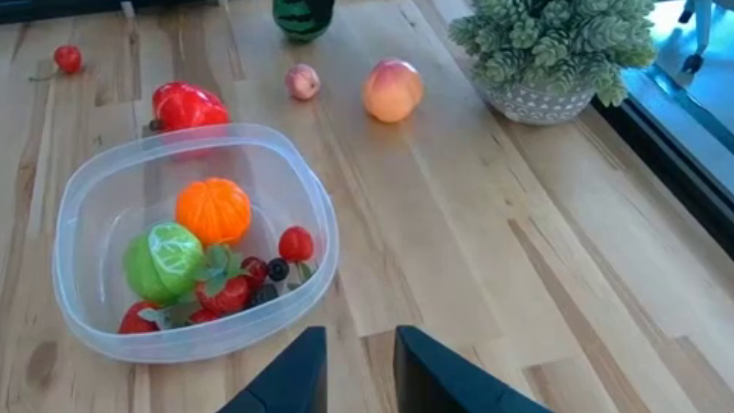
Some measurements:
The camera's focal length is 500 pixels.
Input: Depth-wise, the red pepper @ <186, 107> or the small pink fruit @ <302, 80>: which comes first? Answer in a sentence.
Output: The red pepper is nearer the lens.
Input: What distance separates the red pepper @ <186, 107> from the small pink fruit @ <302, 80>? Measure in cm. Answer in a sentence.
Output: They're about 11.8 cm apart.
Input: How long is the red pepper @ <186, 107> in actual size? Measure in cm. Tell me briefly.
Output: Roughly 5.6 cm.
